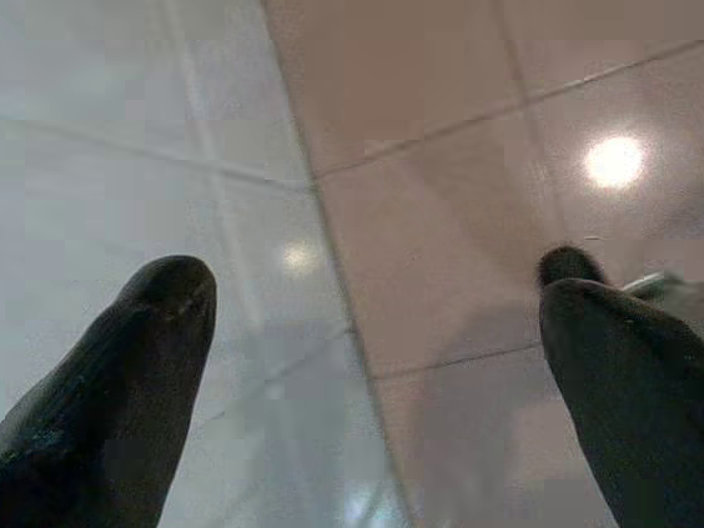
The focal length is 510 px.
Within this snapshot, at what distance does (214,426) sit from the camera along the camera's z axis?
347mm

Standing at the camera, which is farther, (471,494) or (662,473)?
(471,494)

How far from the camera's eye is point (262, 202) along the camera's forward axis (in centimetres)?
52.3

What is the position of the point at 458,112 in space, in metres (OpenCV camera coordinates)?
(0.135, -0.192, 0.640)

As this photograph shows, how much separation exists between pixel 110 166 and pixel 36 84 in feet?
0.197

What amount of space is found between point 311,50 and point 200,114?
29.6 centimetres

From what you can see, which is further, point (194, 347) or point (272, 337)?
point (272, 337)

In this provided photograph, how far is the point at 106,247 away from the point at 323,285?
1.186ft

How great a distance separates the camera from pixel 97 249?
0.291m

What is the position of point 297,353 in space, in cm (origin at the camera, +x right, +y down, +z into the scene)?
(-5.4, 9.0, 50.8)

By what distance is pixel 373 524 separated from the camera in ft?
1.944

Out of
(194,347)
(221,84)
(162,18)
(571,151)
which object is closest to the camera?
(194,347)

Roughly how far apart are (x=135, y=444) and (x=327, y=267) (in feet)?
1.963

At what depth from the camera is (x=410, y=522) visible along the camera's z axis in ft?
2.192

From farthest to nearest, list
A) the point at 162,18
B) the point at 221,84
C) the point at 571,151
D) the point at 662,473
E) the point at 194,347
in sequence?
the point at 571,151
the point at 221,84
the point at 162,18
the point at 194,347
the point at 662,473

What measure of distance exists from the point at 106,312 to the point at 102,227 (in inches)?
9.83

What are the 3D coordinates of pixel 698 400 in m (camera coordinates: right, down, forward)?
(0.043, 0.017, 0.063)

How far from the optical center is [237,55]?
56.7 centimetres

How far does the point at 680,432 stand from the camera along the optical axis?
0.065 meters

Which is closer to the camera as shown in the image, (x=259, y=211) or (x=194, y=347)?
(x=194, y=347)

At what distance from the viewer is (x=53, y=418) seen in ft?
0.194

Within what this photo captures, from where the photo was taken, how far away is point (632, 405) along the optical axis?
0.074 metres

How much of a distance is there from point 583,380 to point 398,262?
0.578 meters
